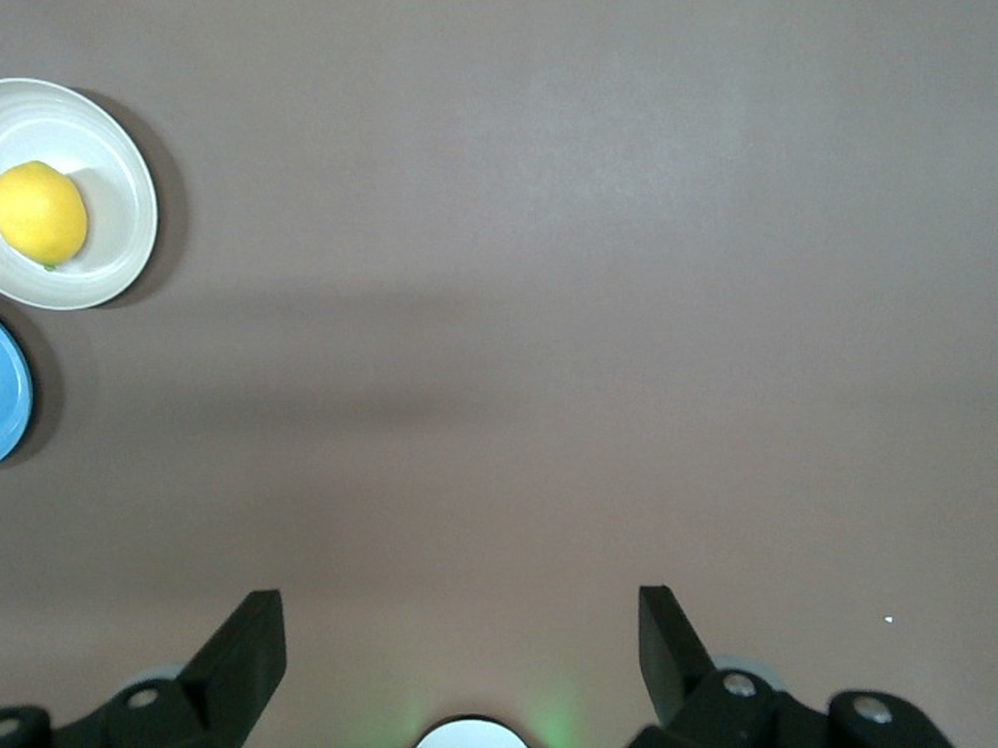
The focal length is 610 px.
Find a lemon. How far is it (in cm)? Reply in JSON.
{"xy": [42, 211], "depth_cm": 49.7}
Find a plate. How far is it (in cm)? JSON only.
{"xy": [53, 125], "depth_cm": 53.0}
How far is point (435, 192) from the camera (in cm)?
55.0
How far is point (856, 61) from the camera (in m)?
0.53
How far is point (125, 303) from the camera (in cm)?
57.3
